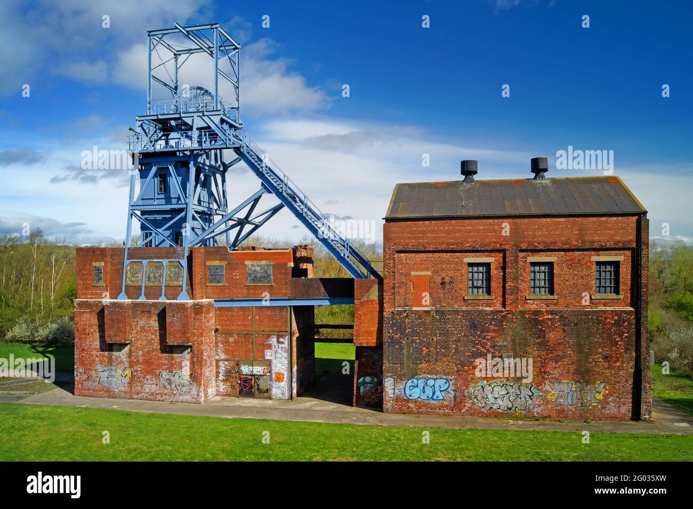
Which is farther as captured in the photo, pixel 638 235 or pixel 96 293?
pixel 96 293

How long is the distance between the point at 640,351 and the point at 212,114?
2089cm

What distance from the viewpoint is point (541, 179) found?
20203 mm

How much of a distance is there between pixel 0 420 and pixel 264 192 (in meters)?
14.0

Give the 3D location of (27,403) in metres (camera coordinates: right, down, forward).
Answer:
(-14.53, 6.80, 21.56)

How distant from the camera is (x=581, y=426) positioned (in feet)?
56.4

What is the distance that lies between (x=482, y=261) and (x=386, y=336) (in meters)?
4.77

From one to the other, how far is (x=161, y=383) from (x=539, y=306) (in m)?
16.4

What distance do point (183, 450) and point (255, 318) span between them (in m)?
7.37

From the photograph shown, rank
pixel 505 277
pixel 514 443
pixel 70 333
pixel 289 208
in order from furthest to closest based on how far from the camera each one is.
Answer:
pixel 70 333
pixel 289 208
pixel 505 277
pixel 514 443

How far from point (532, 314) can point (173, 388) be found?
51.0 feet

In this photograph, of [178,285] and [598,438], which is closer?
[598,438]

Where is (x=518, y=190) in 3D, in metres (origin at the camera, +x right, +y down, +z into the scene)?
(7.16, -2.66, 19.67)

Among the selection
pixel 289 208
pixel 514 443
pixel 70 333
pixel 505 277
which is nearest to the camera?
pixel 514 443

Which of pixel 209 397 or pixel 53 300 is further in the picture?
pixel 53 300

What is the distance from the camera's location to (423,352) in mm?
18656

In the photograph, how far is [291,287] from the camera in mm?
21281

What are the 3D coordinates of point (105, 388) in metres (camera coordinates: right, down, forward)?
(-11.22, 6.22, 22.02)

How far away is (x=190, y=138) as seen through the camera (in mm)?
23359

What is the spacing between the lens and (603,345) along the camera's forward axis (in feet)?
58.2

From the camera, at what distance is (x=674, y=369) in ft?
94.5

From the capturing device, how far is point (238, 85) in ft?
83.4

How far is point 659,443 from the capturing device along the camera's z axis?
1513cm
